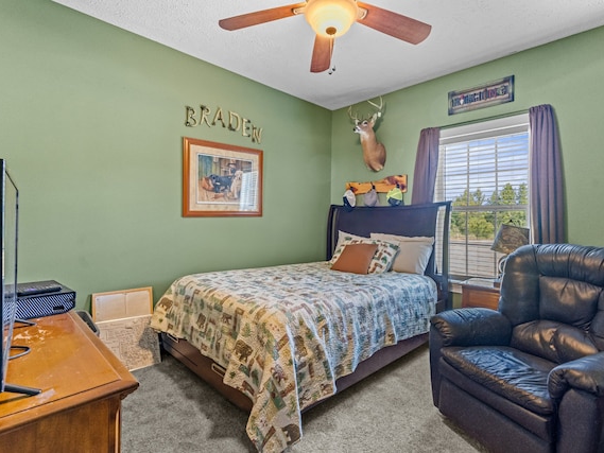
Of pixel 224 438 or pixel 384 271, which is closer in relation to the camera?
pixel 224 438

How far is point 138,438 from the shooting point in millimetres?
1859

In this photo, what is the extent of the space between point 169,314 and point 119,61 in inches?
87.2

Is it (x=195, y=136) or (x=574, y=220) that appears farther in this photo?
(x=195, y=136)

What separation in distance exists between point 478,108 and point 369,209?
1602 mm

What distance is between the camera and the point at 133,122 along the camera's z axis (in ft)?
9.38

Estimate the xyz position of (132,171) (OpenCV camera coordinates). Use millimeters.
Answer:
(-1501, -489, 2862)

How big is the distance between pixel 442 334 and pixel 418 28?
76.3 inches

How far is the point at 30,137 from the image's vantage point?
94.6 inches

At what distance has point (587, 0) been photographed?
218 centimetres

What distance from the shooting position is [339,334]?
2104mm

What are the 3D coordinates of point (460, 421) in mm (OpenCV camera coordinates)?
(923, 1139, 1792)

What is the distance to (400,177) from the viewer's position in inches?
149

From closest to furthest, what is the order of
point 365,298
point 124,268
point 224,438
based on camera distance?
point 224,438
point 365,298
point 124,268

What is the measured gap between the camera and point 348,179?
14.5ft

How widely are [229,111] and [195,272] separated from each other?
1.75 m

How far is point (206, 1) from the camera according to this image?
2.35 m

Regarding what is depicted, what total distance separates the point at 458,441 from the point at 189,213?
2.83 meters

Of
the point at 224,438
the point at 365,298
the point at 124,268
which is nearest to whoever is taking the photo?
the point at 224,438

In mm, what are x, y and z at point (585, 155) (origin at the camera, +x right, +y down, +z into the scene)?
(2382, -597, 2534)

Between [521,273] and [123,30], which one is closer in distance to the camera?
[521,273]

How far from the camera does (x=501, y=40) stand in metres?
2.72

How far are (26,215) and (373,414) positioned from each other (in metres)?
2.84
